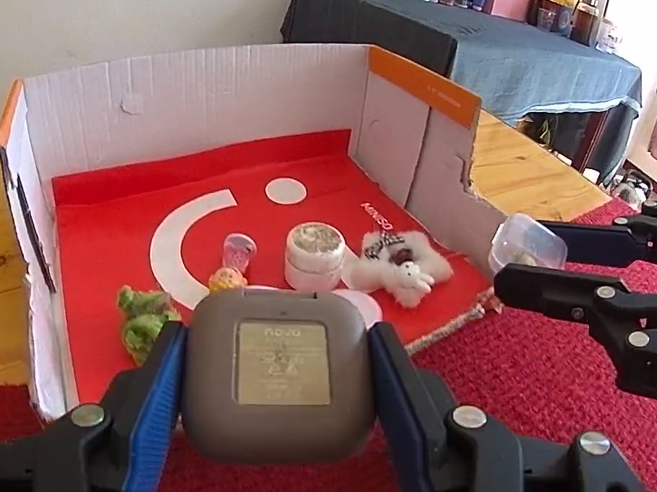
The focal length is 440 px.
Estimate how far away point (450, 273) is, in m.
0.266
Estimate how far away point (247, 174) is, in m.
0.363
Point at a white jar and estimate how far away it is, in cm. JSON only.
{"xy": [314, 248], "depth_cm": 25.4}
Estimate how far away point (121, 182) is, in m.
0.321
